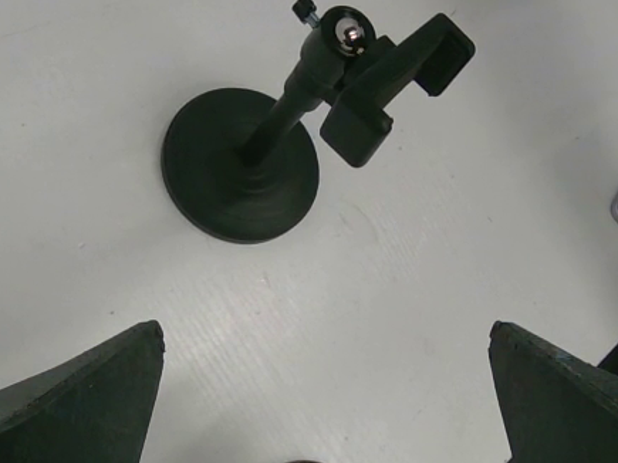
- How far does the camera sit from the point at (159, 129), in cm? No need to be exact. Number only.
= 39
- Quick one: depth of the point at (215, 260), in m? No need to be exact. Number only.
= 0.38
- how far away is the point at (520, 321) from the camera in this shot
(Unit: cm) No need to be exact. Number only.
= 47
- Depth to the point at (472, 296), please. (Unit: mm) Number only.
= 454
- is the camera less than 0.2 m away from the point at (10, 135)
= no
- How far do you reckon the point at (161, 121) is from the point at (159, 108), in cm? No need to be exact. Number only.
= 1
